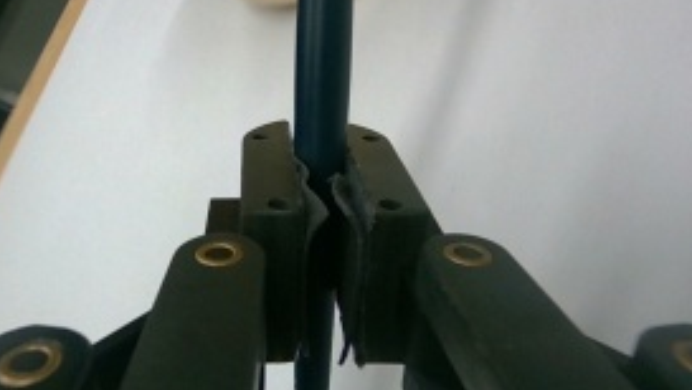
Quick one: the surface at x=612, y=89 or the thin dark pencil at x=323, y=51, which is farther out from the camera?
surface at x=612, y=89
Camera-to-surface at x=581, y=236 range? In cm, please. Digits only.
13.7
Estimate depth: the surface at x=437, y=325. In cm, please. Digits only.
7.4
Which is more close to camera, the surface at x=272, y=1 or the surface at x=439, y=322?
surface at x=439, y=322
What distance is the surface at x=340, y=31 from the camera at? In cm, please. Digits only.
9.3
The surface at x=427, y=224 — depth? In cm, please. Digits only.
8.3
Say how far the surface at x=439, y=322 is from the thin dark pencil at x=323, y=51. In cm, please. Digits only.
4.8
